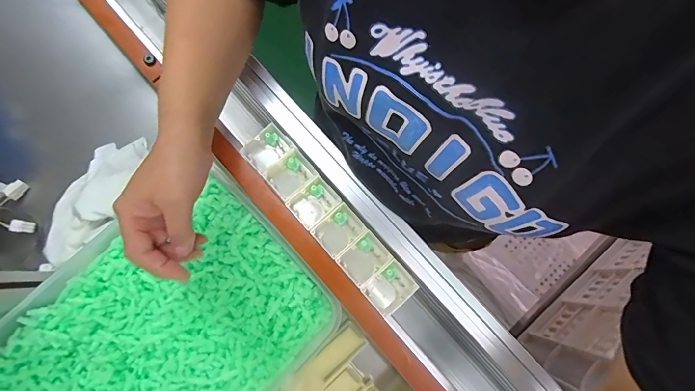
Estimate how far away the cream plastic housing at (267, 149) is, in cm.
37.6
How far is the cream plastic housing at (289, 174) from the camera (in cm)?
36.5
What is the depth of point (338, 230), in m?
0.345
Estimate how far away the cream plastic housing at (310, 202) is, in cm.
35.7
